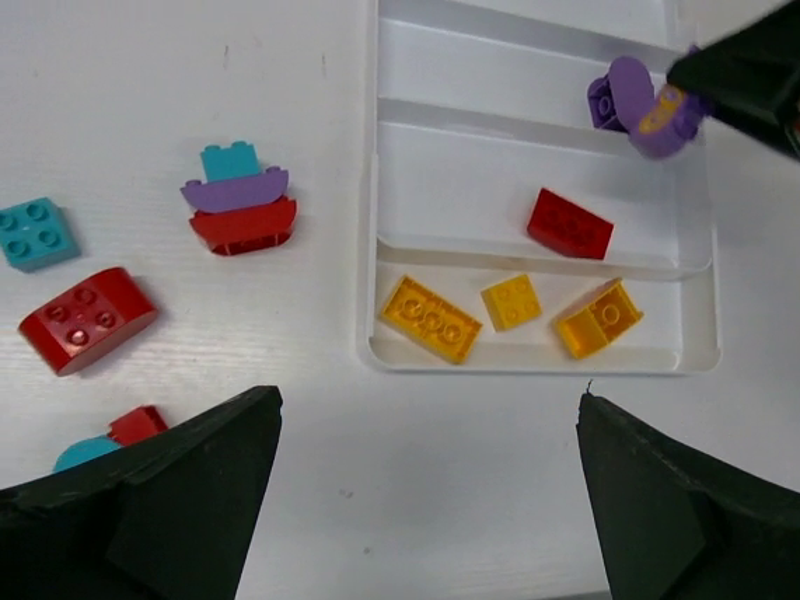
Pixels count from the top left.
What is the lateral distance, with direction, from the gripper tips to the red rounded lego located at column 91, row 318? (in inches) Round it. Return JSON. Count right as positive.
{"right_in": -7}

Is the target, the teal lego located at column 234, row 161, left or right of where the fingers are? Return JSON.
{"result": "left"}

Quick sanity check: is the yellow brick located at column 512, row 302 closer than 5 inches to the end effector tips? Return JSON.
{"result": false}

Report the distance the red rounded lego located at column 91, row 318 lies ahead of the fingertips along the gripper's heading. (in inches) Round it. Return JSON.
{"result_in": 4}

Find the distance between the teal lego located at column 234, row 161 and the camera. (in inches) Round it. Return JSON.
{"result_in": 13}

